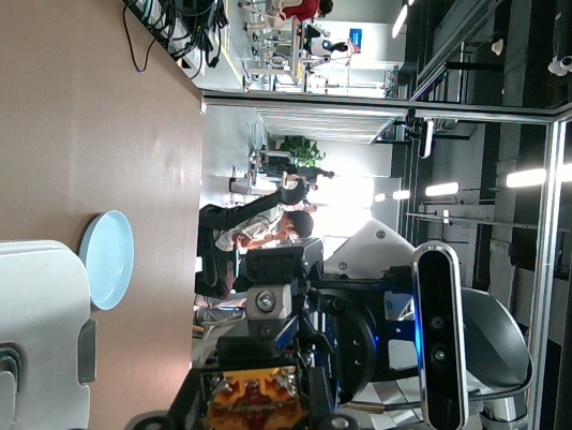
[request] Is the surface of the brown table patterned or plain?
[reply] The brown table surface is plain, with no bold pattern.
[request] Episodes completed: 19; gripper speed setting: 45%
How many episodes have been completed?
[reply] 19 episodes
[request] how far away is point <216, 355> from the camera in this shot
Use a full sentence.
[reply] Seen from the camera, point <216, 355> lies at a depth of 17.8cm.
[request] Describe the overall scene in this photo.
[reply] The photo is turned on its side and shows a brown tabletop with a light blue dish and a pale grey-white object on it. Robotic equipment with dark parts and a camera-like bar fills the foreground. Behind it is a large indoor workspace with people, ceiling lights and bright windows.
[request] Would you say point <404, 278> or point <167, 322> is farther from the camera? Use a full sentence.
[reply] Of point <404, 278> and point <167, 322>, the camera is farther from point <167, 322>.
[request] From the camera, how far is the point near <255, 401>? Use a full sentence.
[reply] Seen from the camera, the point near <255, 401> lies at a depth of 15.1cm.
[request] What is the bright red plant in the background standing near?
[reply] The plant in the background is green, not red, and it stands near the bright windows.
